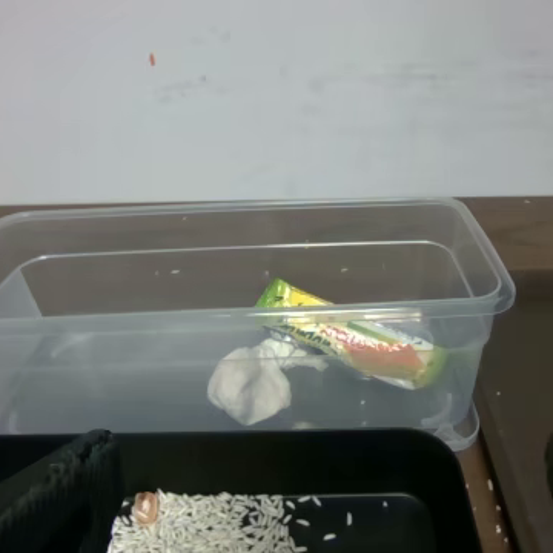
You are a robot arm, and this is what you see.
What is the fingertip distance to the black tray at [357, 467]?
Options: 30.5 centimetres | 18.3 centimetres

18.3 centimetres

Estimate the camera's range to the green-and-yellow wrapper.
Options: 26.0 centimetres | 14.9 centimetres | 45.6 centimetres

26.0 centimetres

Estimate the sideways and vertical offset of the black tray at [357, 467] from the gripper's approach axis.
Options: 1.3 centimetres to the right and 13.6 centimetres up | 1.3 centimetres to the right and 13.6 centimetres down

1.3 centimetres to the right and 13.6 centimetres down

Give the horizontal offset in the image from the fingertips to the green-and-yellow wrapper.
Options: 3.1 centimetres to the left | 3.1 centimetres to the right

3.1 centimetres to the right

